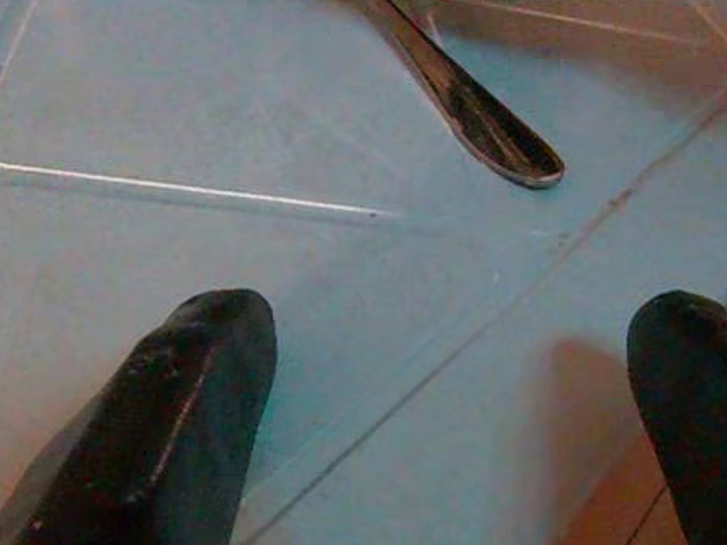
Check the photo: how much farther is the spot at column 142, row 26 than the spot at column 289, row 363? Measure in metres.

The front-to-back separation from the spot at column 289, row 363 back to the spot at column 142, row 26 is 0.056 m.

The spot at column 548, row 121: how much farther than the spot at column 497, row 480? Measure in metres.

Relative to the camera, the spot at column 548, row 121 is deeper than the spot at column 497, row 480 by 0.060 m.

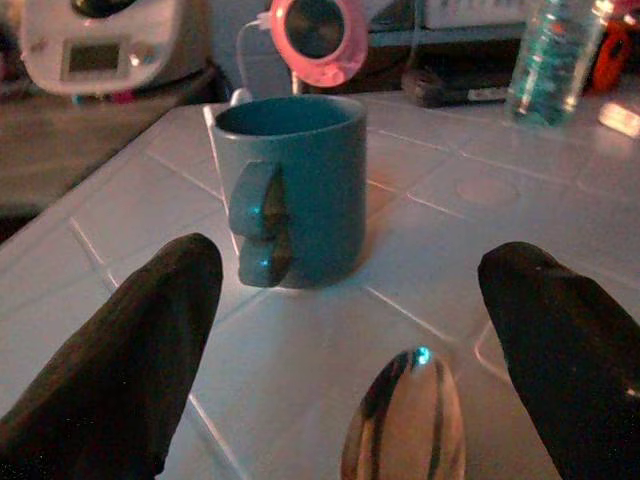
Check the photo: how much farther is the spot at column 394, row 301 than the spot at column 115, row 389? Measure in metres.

The front-to-back separation from the spot at column 115, row 389 back to the spot at column 394, row 301 is 0.150 m.

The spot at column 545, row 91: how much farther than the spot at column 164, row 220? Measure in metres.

Relative to the camera, the spot at column 545, row 91 is deeper than the spot at column 164, row 220 by 0.085 m.

